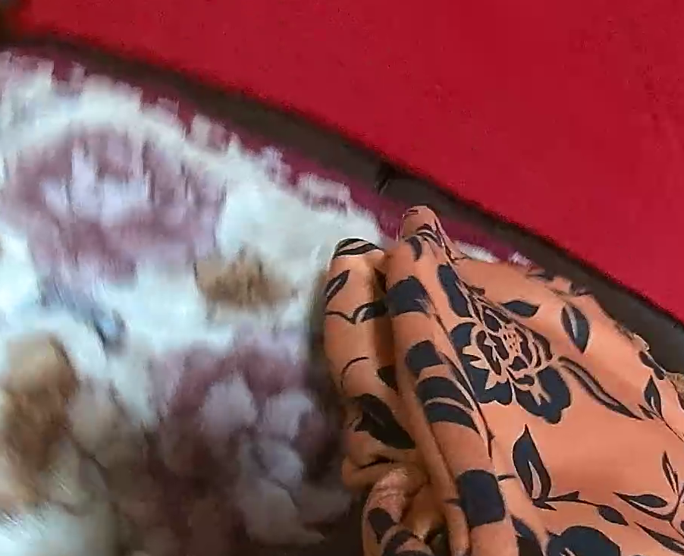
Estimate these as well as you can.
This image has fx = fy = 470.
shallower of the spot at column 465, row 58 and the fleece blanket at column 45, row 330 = The fleece blanket at column 45, row 330.
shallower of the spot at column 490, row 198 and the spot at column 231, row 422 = The spot at column 231, row 422.
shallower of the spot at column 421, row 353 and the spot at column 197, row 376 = The spot at column 421, row 353.
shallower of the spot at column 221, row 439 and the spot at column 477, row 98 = The spot at column 221, row 439.
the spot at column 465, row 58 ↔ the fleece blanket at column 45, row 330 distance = 40.5 cm.
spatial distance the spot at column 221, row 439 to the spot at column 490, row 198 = 32.1 cm.
